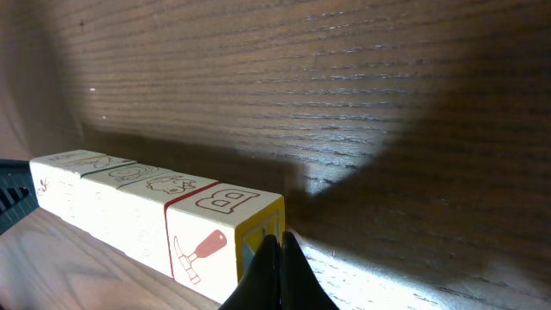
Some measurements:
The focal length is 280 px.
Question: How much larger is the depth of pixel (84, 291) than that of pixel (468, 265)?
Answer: 15.6 cm.

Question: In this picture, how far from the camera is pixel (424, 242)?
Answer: 8.0 cm.

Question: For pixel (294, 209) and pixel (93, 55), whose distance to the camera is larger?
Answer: Pixel (93, 55).

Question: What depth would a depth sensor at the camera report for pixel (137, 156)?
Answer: 14.8 cm.

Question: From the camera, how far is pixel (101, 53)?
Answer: 14.6 cm.

